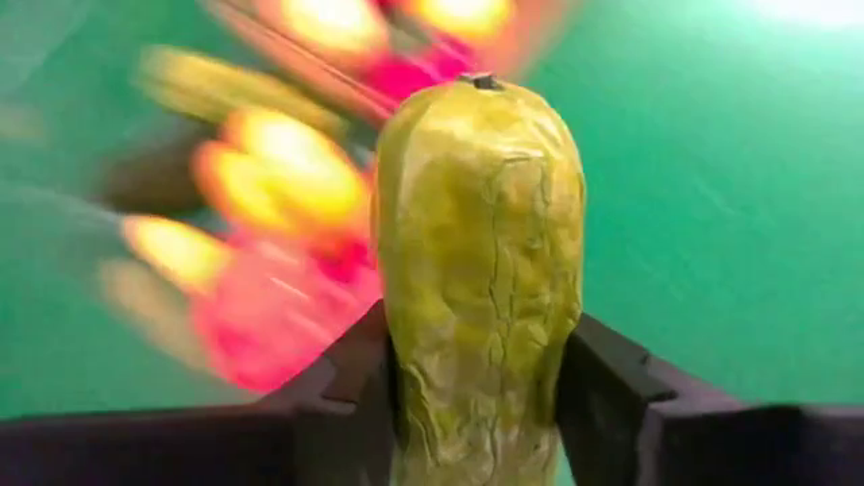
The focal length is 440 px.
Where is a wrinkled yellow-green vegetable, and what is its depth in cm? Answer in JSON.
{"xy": [479, 243], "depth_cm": 7.5}
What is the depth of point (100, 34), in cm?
27.4
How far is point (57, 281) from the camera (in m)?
0.308
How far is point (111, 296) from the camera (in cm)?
30.5
